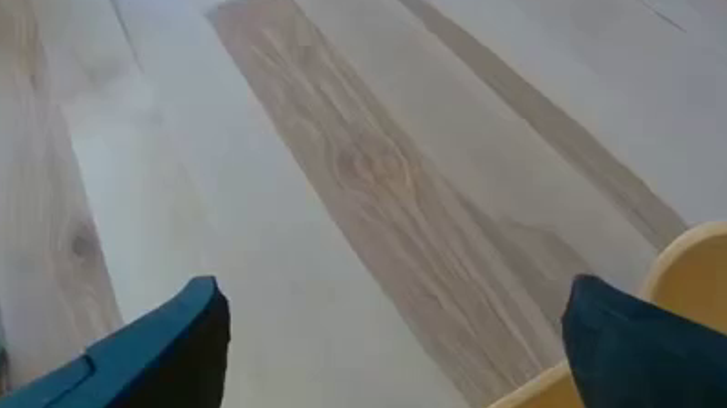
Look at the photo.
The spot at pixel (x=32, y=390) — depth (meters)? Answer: 0.064 meters.
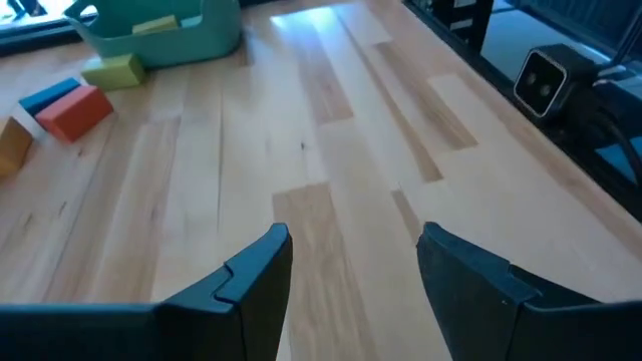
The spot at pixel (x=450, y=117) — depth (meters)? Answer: 0.303 meters.
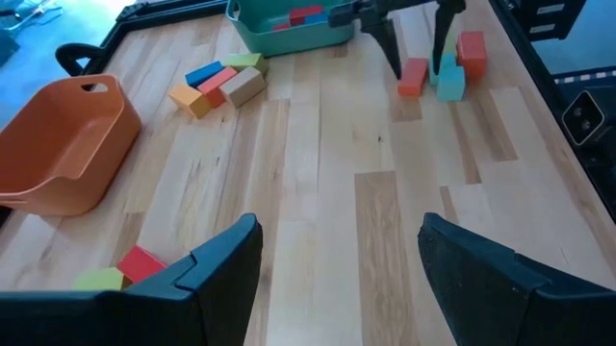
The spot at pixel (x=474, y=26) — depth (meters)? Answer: 0.483 meters.
